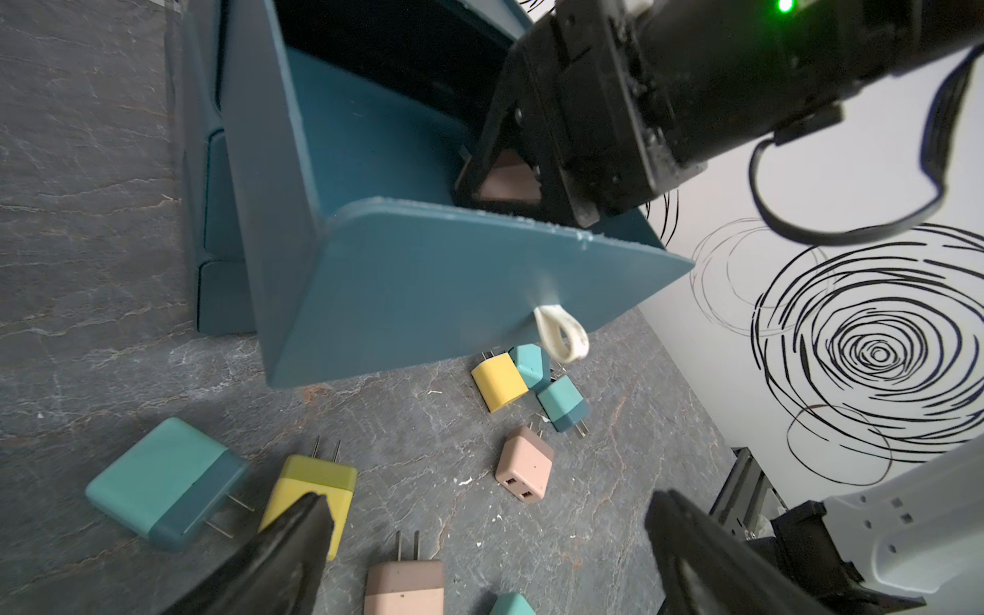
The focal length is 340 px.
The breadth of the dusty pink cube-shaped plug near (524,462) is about 0.05 metres.
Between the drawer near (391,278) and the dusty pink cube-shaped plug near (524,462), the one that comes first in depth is the drawer.
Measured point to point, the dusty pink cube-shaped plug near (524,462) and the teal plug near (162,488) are 0.23 metres apart.
